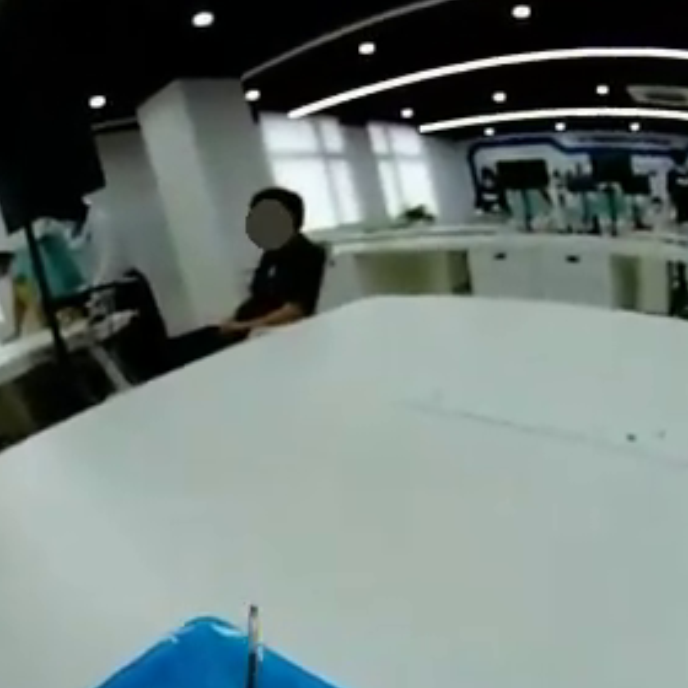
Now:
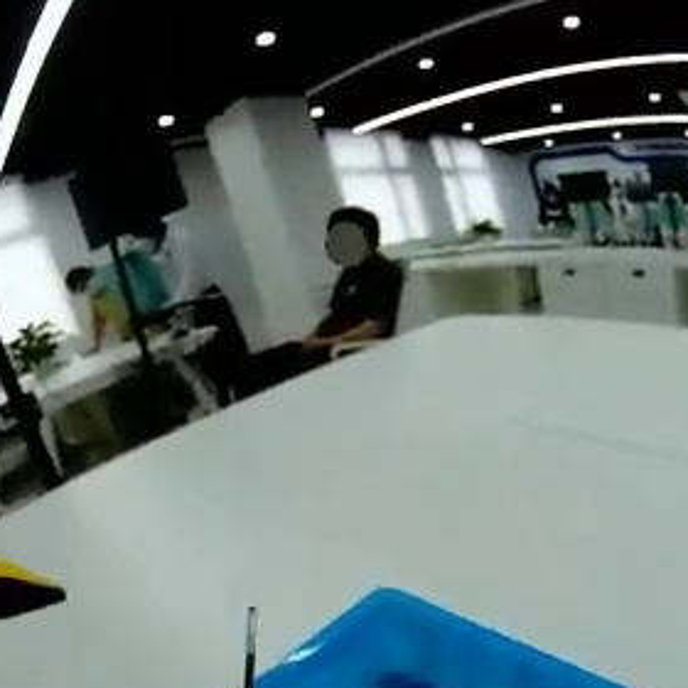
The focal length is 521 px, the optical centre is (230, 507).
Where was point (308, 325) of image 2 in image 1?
[228, 309]
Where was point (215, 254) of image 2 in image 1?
[137, 237]
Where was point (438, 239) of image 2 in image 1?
[370, 224]
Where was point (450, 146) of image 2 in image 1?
[388, 132]
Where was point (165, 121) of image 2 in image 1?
[97, 102]
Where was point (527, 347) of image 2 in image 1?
[453, 330]
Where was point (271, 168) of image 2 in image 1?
[202, 151]
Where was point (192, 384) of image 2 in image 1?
[107, 370]
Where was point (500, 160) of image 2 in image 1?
[438, 148]
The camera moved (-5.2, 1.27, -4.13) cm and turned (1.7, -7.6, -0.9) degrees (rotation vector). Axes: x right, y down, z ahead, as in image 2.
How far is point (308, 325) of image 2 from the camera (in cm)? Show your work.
Same point in image 1: (228, 309)
Lens distortion: too large to triangulate
Depth ≈ 371.5 cm
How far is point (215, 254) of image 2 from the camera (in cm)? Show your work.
Same point in image 1: (137, 237)
Lens distortion: too large to triangulate
Depth ≈ 420.5 cm
